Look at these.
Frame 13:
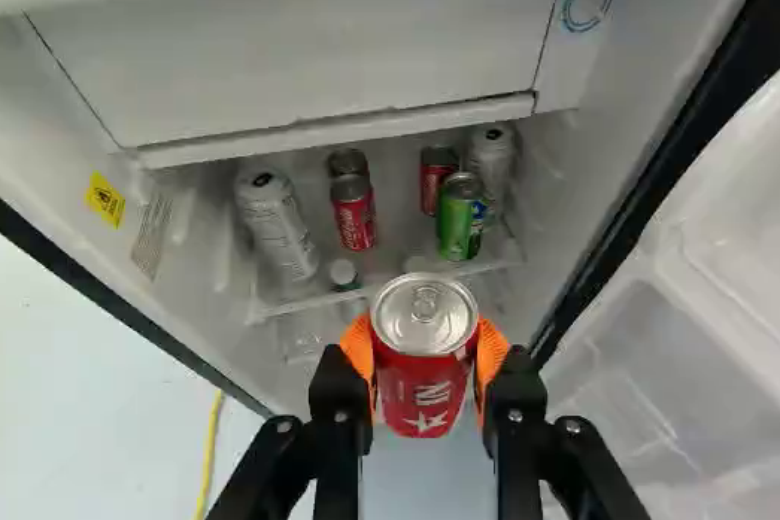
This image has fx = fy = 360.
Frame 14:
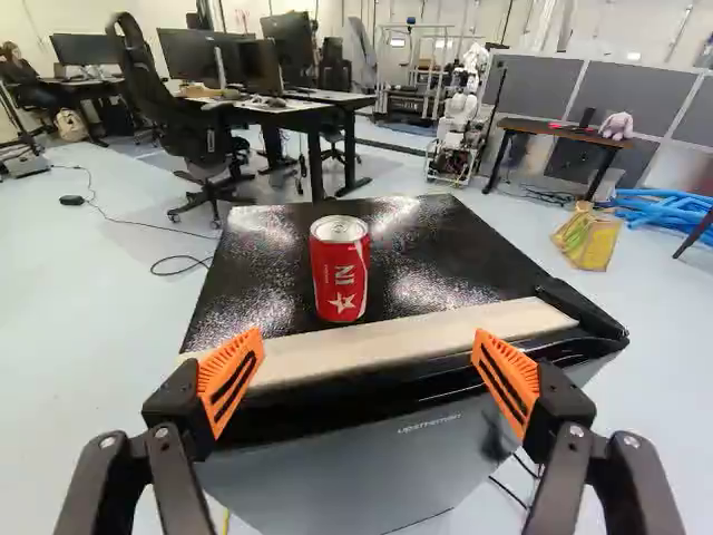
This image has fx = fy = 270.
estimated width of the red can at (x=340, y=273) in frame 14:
6 centimeters.
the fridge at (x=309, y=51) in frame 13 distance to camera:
24 centimeters.
